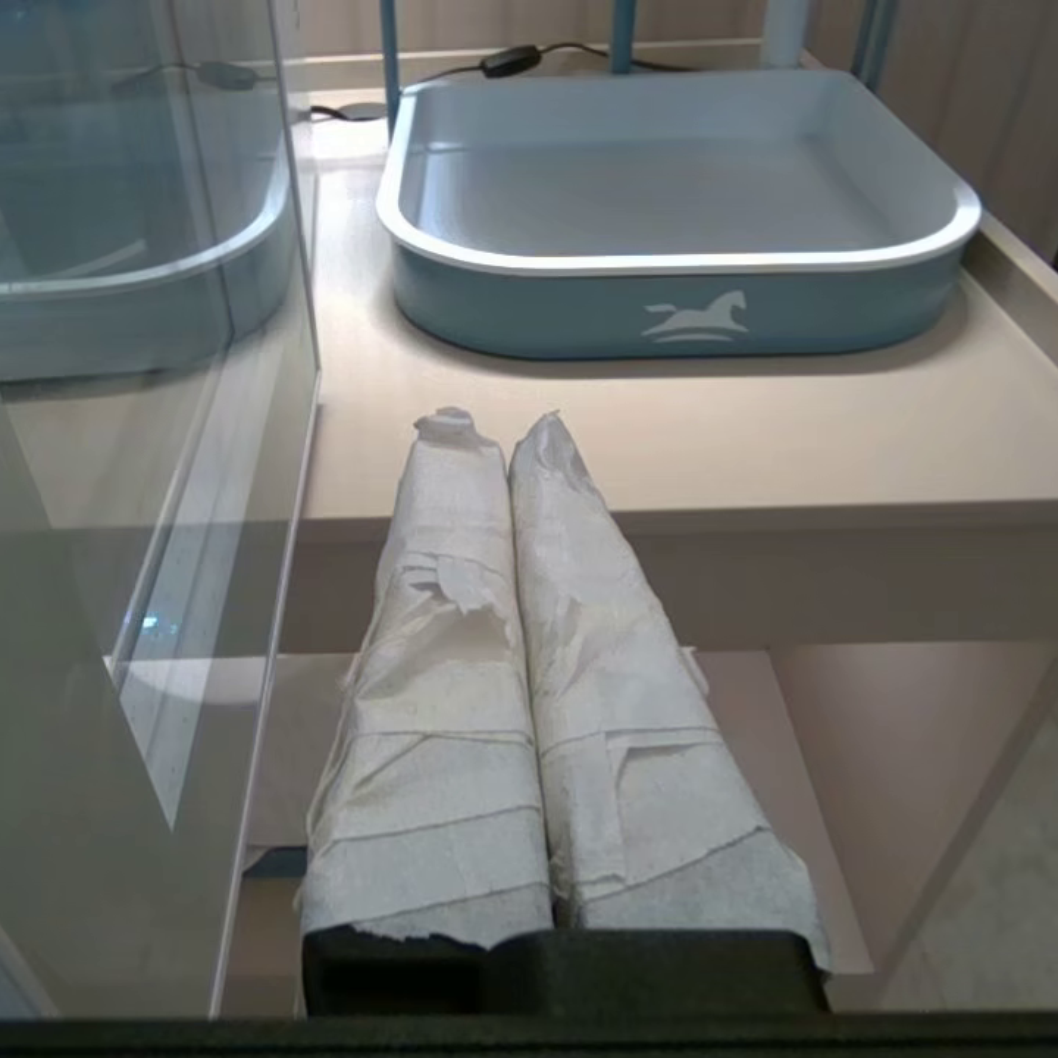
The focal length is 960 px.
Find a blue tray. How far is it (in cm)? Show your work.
Pixel: (682, 300)
Edges: (383, 222), (979, 207)
Size in the image = sqrt((979 - 383)^2 + (222 - 207)^2) = 596 px
Real size ≈ 33.4 cm
Distance from the camera = focal length * real size / size in the image = 960 * 33.4 / 596 = 53.8 cm
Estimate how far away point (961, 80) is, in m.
0.957
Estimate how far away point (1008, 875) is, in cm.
122.6
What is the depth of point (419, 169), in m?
0.704
